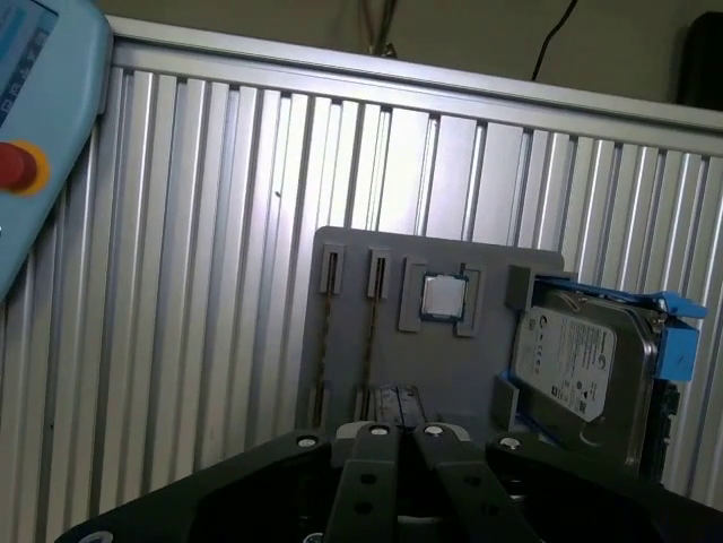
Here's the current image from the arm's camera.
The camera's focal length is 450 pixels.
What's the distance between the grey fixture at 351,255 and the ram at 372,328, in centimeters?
I'd say 6.1 cm.

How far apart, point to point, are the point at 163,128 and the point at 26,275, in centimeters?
They're about 15.7 cm apart.

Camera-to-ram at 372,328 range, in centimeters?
The depth is 35.6 cm.

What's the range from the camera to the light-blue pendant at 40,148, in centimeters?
It's about 30.6 cm away.

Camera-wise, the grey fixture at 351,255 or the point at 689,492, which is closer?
The grey fixture at 351,255 is closer.

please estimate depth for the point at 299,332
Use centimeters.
Around 36.3 cm.

